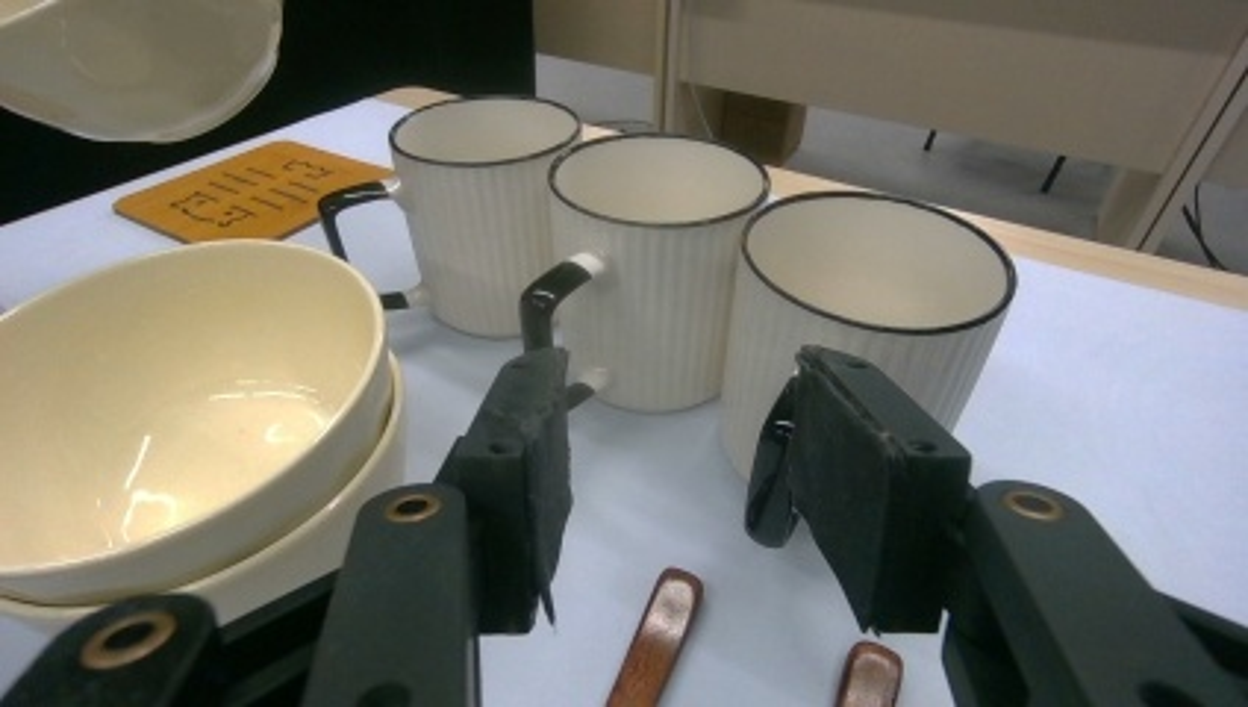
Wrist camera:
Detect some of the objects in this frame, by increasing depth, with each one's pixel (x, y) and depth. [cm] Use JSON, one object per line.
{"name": "cream bowl", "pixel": [313, 549], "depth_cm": 16.9}
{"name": "cream bowl", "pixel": [98, 69], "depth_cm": 19.0}
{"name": "brown wooden utensil", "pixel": [669, 614], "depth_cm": 20.6}
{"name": "cream bowl", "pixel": [166, 419], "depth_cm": 21.6}
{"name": "white ribbed mug", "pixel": [646, 225], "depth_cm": 22.0}
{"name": "white ribbed mug", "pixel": [919, 293], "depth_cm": 24.2}
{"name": "white ribbed mug", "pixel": [469, 184], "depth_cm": 26.5}
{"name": "orange wooden coaster", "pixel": [272, 190], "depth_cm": 45.5}

